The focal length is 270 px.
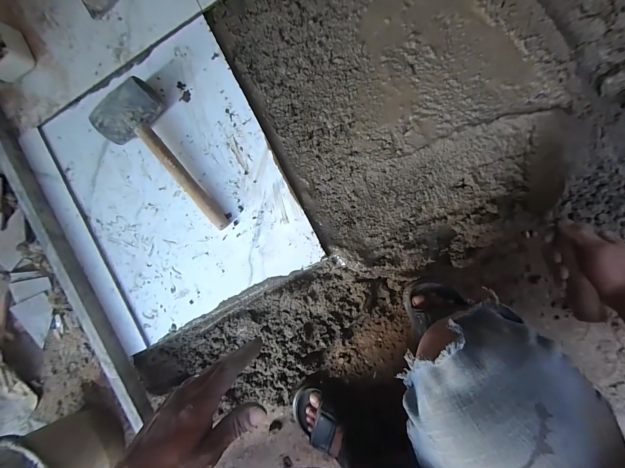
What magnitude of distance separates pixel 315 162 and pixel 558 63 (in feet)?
1.335

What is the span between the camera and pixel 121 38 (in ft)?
1.699

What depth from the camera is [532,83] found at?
439mm

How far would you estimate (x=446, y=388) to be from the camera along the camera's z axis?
0.570ft

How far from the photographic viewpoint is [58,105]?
545 millimetres

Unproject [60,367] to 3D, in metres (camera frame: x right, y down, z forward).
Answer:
(-0.615, 0.327, 0.667)

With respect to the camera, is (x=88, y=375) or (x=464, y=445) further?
(x=88, y=375)

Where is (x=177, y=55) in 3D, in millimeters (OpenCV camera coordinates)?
(-252, -335, 512)

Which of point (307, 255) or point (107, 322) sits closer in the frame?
point (307, 255)

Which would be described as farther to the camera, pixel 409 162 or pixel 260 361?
pixel 260 361

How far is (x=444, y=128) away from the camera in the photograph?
464 millimetres

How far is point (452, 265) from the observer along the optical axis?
0.519 meters

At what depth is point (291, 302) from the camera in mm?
554

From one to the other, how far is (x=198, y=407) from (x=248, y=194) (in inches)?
14.00

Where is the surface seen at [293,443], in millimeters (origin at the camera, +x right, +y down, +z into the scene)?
(-40, 450, 586)

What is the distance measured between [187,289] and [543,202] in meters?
0.640

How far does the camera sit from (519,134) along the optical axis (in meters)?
0.447

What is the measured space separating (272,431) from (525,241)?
0.633 meters

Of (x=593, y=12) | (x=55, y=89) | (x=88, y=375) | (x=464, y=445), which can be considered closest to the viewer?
(x=464, y=445)

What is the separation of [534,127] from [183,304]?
27.52 inches

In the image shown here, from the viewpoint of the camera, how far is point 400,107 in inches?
18.56

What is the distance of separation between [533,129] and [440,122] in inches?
5.60

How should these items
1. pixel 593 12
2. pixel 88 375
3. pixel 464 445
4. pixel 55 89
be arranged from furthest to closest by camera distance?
1. pixel 88 375
2. pixel 55 89
3. pixel 593 12
4. pixel 464 445
